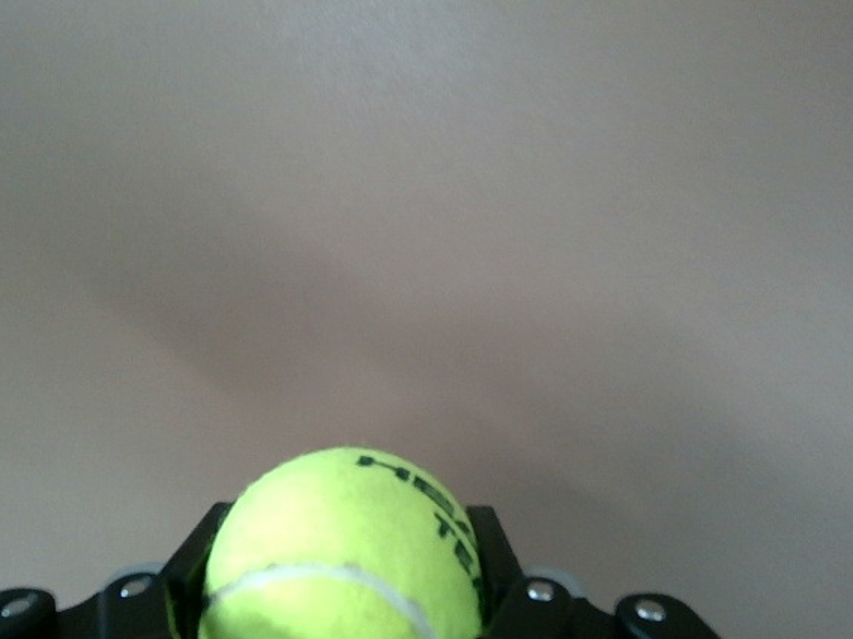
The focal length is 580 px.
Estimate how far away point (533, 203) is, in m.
0.224
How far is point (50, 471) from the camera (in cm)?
28.0
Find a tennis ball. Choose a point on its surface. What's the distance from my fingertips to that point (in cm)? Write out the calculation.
Where the fingertips would meet: pixel (357, 531), depth ≈ 16.4 cm
Tennis ball: pixel (343, 573), depth ≈ 11.4 cm
Ahead = object depth − fingertip depth = 11.4 − 16.4 = -5.0 cm
Right of the fingertips ≈ 0.0 cm
Down from the fingertips ≈ -1.0 cm
Distance = √(ahead² + right² + down²) = √((-5.0)² + 0.0² + (-1.0)²) = 5.1 cm
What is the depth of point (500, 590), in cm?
11.9
